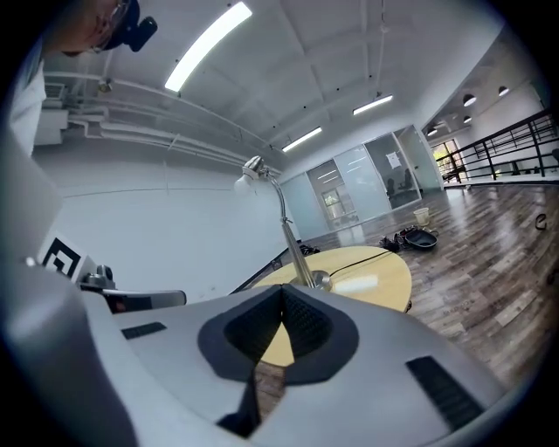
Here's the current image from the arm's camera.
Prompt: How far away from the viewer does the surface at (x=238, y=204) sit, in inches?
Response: 129.8 in

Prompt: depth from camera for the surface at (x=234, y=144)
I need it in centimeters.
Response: 361.5 cm

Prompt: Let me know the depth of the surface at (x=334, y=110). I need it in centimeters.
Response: 339.2 cm

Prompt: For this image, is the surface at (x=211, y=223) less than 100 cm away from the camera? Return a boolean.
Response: False

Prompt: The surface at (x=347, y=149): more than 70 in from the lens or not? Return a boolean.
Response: True

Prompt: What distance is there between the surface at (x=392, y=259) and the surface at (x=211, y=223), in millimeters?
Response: 2781 mm

